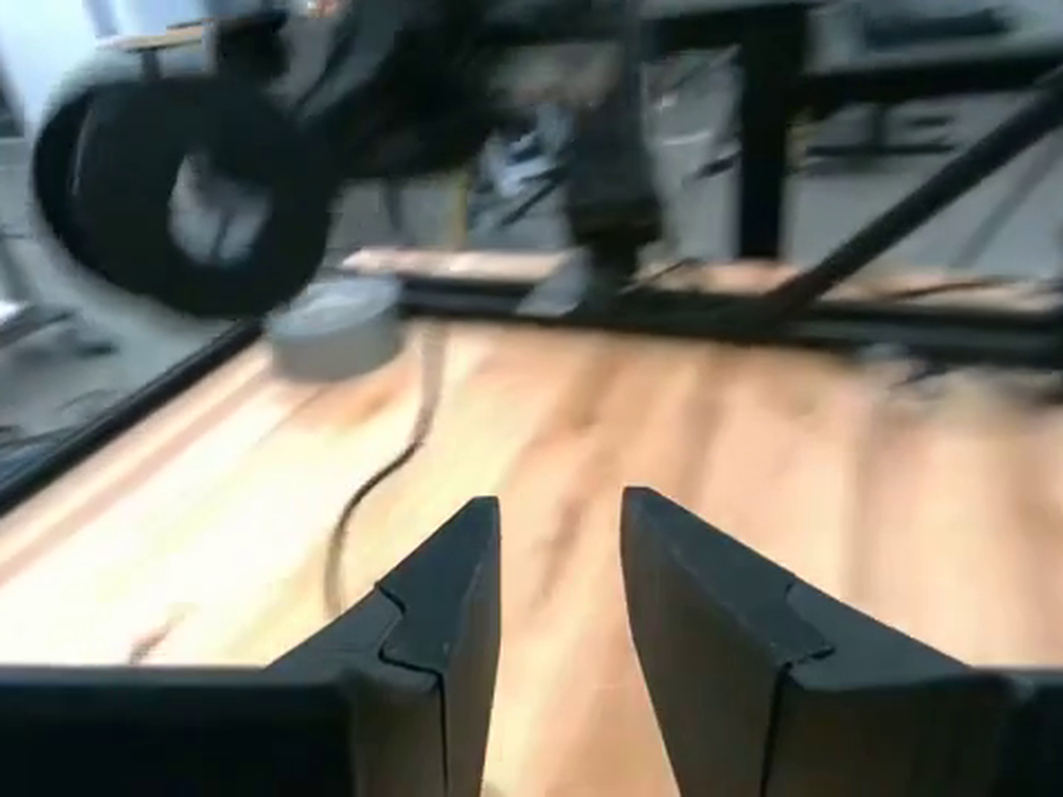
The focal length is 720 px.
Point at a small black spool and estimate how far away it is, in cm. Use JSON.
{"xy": [162, 120], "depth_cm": 16.3}
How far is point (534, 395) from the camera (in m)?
0.597
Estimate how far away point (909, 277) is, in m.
0.662
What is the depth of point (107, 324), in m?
2.832
